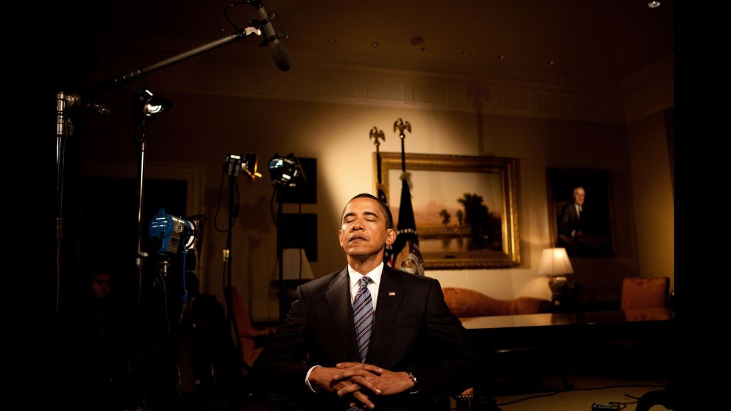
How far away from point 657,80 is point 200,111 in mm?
5821

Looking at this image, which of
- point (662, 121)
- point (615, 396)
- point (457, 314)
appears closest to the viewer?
point (615, 396)

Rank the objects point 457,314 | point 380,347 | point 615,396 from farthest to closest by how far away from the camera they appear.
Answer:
point 457,314
point 615,396
point 380,347

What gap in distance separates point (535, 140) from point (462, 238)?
1.77 metres

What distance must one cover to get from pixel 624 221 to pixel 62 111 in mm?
6814

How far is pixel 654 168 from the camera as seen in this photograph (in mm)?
6676

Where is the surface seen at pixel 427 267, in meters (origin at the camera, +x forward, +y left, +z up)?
(5.97, -0.74, -0.73)

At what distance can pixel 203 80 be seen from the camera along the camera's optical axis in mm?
5703

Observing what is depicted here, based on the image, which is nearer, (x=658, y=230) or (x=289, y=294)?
(x=289, y=294)

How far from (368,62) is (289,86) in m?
1.03

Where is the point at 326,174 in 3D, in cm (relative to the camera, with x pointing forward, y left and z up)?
(589, 45, 36)

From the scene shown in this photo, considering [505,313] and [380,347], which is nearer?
[380,347]

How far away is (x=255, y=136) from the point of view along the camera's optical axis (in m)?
5.75

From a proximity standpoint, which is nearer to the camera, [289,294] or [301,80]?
[289,294]

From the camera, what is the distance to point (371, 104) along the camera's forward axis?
6.22 metres

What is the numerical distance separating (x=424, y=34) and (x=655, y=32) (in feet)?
8.66

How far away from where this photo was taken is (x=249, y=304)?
17.7ft

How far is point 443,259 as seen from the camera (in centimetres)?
606

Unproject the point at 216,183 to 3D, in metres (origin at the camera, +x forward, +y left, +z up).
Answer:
(5.53, 1.64, 0.25)

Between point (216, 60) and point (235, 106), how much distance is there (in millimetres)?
570

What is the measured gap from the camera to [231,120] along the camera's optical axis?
5.72 meters

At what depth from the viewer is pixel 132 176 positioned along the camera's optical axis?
5352 mm

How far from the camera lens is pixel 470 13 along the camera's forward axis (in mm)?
5215
